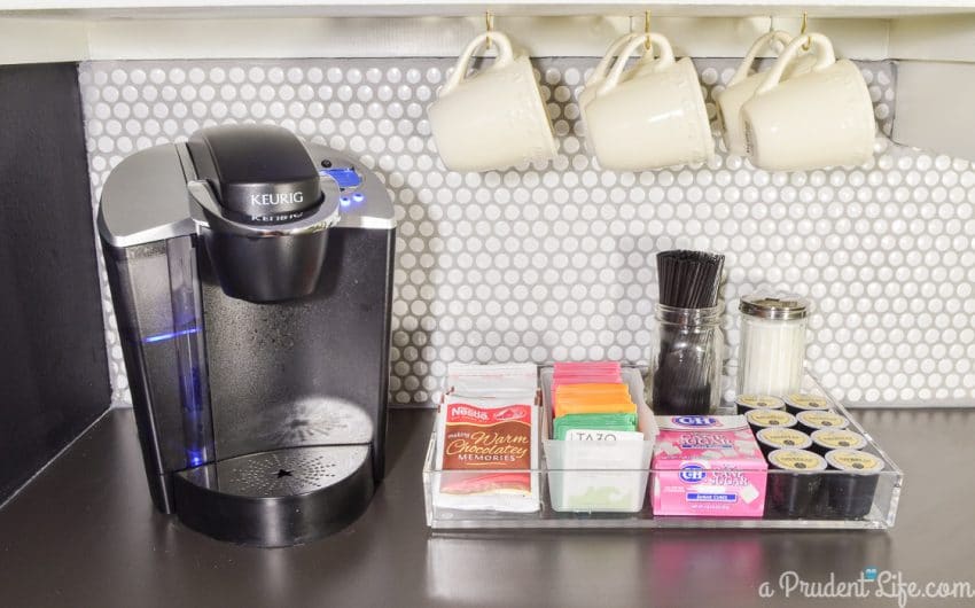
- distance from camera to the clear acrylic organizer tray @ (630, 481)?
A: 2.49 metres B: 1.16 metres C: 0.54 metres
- B
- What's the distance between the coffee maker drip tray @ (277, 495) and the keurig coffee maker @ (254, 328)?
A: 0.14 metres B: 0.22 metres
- A
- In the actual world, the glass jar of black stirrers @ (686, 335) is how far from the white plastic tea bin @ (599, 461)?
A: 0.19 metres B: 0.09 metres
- A
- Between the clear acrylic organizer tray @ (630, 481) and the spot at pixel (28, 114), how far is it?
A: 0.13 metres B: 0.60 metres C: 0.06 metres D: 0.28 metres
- B
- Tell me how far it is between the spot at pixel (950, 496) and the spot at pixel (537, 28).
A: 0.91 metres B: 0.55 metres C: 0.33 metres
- B
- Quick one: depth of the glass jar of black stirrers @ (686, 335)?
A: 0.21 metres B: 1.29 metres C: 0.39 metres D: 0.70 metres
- B
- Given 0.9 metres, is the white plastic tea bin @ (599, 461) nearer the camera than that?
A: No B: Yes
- A
